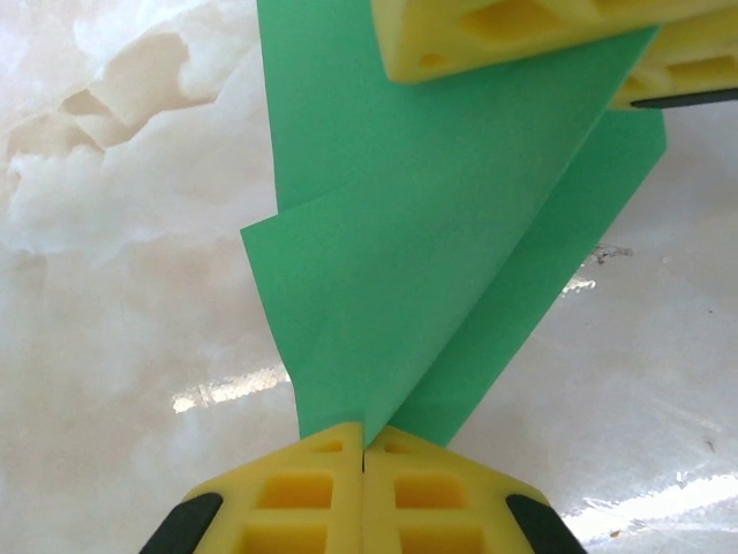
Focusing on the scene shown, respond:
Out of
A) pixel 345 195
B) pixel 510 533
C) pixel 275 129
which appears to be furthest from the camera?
pixel 275 129

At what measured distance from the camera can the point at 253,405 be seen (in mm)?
113

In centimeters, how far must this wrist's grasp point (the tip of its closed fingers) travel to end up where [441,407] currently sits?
2.0

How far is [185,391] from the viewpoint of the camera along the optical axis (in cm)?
11.6

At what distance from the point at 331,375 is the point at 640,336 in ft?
0.23

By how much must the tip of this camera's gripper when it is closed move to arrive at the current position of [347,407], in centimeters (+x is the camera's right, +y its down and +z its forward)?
(-0.4, -0.7, 0.2)

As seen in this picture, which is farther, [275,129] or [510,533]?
[275,129]

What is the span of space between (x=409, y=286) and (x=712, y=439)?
0.07 metres

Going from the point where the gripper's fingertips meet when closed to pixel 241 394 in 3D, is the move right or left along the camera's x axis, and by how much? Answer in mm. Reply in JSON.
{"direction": "left", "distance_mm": 31}

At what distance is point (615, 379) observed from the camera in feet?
0.33

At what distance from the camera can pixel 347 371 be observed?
9.6 centimetres

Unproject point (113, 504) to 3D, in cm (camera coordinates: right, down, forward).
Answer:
(-6.4, 5.8, 11.6)

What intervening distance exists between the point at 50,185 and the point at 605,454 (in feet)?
0.52

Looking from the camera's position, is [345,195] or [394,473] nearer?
[394,473]

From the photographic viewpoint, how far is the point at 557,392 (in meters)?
0.10

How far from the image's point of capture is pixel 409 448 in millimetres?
79

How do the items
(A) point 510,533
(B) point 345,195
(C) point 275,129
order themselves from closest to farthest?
(A) point 510,533, (B) point 345,195, (C) point 275,129

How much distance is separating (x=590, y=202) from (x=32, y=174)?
14.9 cm

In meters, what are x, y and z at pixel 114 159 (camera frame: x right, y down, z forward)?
(-0.068, -0.034, 0.125)

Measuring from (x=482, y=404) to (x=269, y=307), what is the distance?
0.183 feet

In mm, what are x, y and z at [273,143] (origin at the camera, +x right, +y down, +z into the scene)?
(-23, -35, 117)

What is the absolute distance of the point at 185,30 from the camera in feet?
0.41

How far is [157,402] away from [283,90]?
8.6cm

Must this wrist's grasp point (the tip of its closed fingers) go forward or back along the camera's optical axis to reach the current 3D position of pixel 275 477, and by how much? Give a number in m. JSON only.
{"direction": "back", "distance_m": 0.023}

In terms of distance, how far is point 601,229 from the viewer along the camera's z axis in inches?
4.12

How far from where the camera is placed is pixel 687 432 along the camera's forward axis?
0.10 metres

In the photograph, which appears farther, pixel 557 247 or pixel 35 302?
pixel 35 302
